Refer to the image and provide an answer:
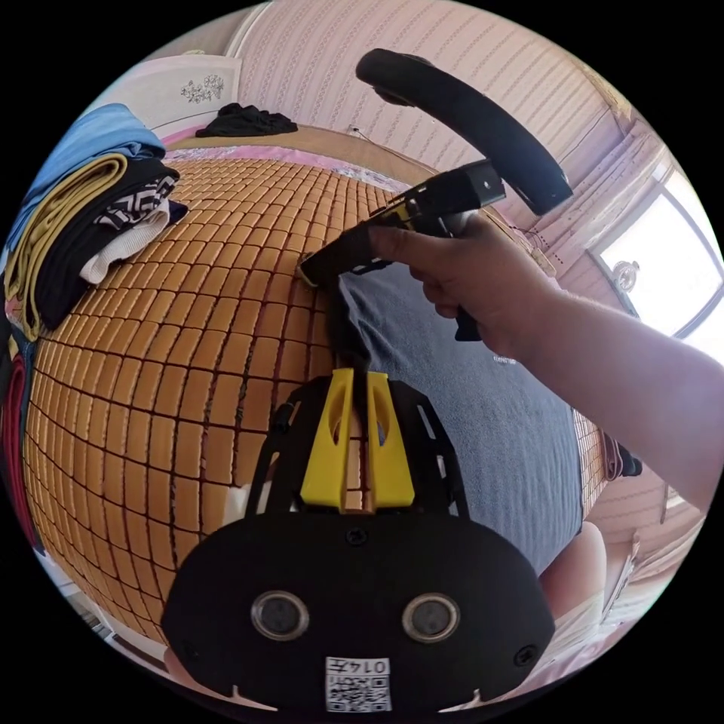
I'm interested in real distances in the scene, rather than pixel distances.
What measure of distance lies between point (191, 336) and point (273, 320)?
8.3 centimetres

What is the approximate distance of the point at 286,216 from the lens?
0.273 m

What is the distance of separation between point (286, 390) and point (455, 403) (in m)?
0.188

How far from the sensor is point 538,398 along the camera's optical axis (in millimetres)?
322

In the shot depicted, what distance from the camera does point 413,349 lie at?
24.7 cm

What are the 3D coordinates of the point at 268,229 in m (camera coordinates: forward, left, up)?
(0.249, 0.139, 0.201)

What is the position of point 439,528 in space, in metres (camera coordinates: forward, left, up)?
(0.046, -0.021, -0.044)

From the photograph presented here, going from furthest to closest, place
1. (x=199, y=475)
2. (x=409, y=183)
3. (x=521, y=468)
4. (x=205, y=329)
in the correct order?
1. (x=409, y=183)
2. (x=521, y=468)
3. (x=205, y=329)
4. (x=199, y=475)

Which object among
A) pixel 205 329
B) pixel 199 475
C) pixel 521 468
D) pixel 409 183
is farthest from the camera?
pixel 409 183

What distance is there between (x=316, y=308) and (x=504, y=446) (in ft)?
0.984

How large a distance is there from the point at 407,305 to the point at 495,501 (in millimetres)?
281

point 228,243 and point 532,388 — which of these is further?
point 532,388

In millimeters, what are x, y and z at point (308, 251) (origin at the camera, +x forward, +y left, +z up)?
(255, 76, 158)

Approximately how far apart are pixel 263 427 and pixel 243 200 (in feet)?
1.249

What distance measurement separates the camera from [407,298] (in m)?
0.282

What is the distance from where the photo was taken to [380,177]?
20.90 inches

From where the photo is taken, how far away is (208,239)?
20.7 cm

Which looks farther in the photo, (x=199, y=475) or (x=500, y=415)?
(x=500, y=415)

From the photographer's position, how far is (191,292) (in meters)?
0.176

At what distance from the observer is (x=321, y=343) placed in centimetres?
20.7

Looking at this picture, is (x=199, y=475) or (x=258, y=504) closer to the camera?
(x=258, y=504)

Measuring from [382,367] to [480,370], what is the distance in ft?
0.522

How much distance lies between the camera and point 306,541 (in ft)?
0.141
